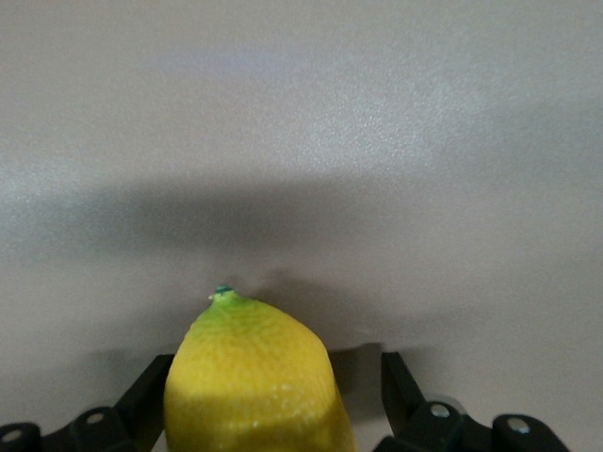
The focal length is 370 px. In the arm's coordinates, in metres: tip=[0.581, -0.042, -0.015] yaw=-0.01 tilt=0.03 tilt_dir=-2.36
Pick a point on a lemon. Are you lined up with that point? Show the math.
Lemon: pixel (252, 386)
Going straight down, the gripper lands at: (279, 360)
Gap right in the image ≈ -0.003 m
Gap up in the image ≈ 0.022 m (measured in the arm's xy plane; from this camera angle, the point appears below the landing spot)
Image right, in the arm's axes = (cos(yaw), sin(yaw)) = (cos(-0.01), sin(-0.01)) = (1.000, -0.010)
Image up, in the arm's axes = (-sin(yaw), cos(yaw)) = (0.010, 1.000)
Move = gap right × image right + gap up × image up = -0.003 × (1.000, -0.010) + 0.022 × (0.010, 1.000) = (-0.003, 0.022) m
Target = tip + move = (0.581, -0.042) + (-0.003, 0.022) = (0.578, -0.020) m
Length of the move = √((-0.003)² + 0.022²) = 0.022 m
Lined up (within 0.02 m)? 0.022 ≥ 0.02, so no
